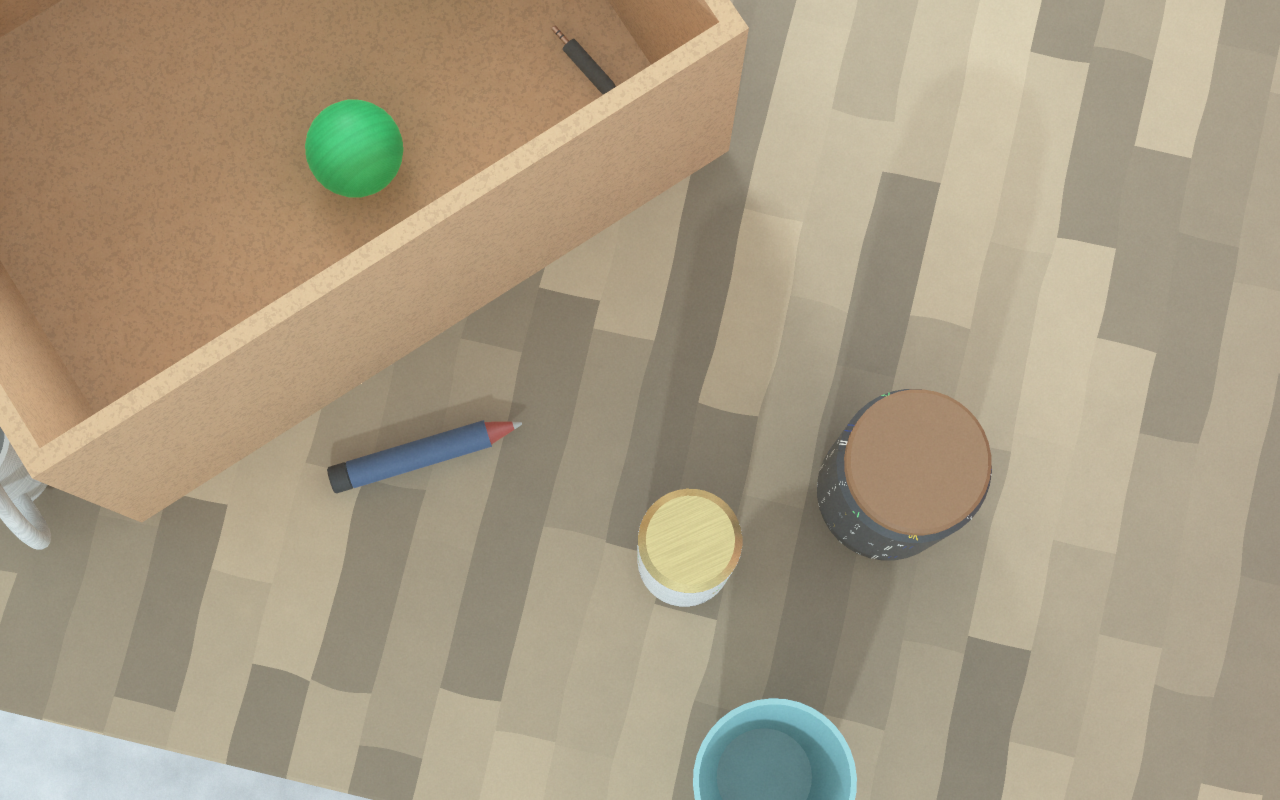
Input: Tell me if the can seen at [688, 546] is farther away than the plug seen at [585, 63]. Reply YES or NO.
Output: NO
Input: Estimate the distance between the camera and the ball seen at [354, 148]. (Unit: feet)
Output: 3.8 ft
Input: I'd like the distance from the camera to the marker seen at [417, 454]. (Unit: feet)
Output: 3.9 ft
